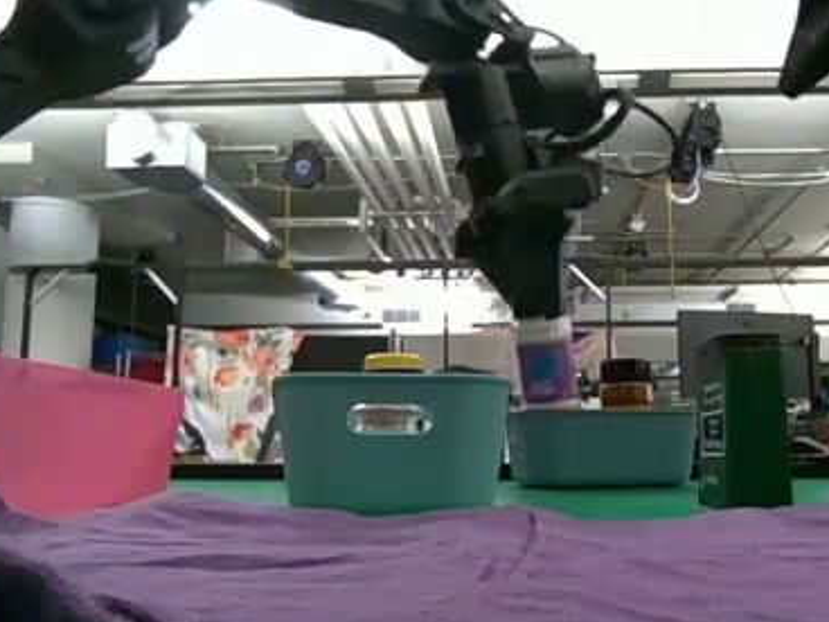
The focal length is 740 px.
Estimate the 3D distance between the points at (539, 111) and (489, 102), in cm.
5.7
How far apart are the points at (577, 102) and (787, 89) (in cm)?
17.5
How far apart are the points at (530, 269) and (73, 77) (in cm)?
32.9
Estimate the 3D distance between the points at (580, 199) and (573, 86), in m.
0.142
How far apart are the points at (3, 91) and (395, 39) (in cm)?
27.4
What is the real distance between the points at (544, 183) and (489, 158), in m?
0.081
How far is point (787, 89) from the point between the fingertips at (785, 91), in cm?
0.8
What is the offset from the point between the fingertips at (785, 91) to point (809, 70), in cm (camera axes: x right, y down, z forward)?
1.1, -0.8, -1.6
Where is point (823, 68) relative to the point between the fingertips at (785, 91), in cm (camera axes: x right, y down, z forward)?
2.0, -0.9, -1.6
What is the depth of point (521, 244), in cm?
56.1
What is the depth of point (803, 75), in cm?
49.9
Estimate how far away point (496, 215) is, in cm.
62.2
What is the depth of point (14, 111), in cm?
45.5
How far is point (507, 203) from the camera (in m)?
0.524
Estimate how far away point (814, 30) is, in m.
0.487
